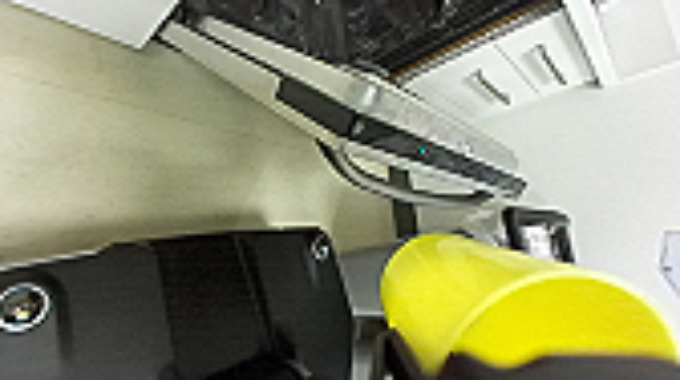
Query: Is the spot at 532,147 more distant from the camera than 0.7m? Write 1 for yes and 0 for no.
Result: 1
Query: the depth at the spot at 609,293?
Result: Looking through the camera, the spot at 609,293 is about 0.128m away.
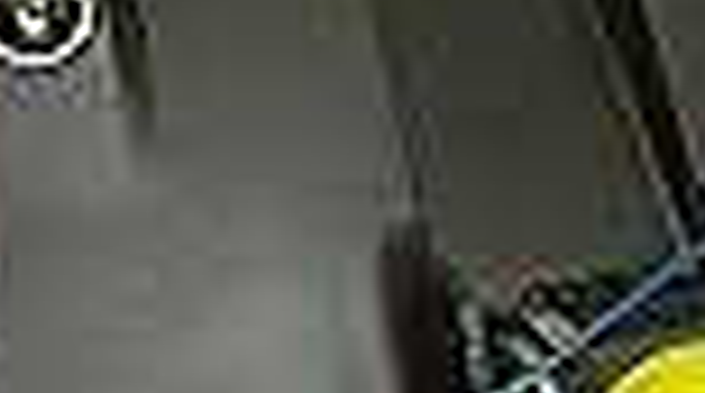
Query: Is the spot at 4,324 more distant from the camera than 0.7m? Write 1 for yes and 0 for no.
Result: 0
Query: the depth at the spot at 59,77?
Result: Looking through the camera, the spot at 59,77 is about 0.428m away.
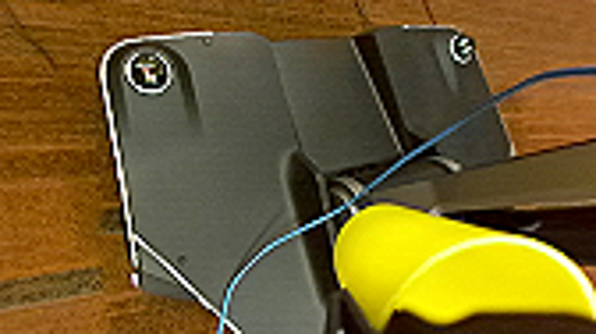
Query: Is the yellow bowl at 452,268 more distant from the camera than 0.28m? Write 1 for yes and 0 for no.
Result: 0
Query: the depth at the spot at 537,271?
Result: Looking through the camera, the spot at 537,271 is about 0.134m away.
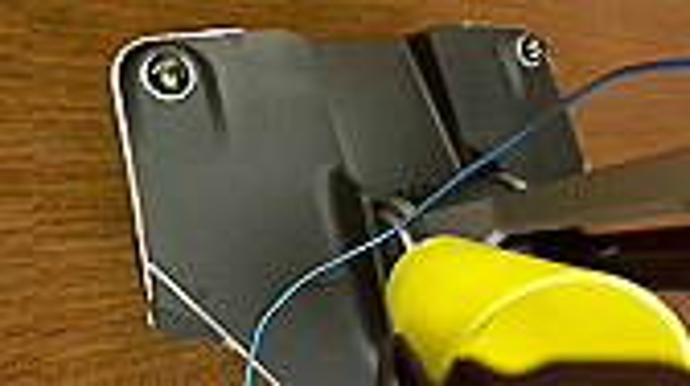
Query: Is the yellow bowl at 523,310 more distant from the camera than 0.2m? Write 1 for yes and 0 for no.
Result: 0
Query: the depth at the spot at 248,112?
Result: Looking through the camera, the spot at 248,112 is about 0.428m away.
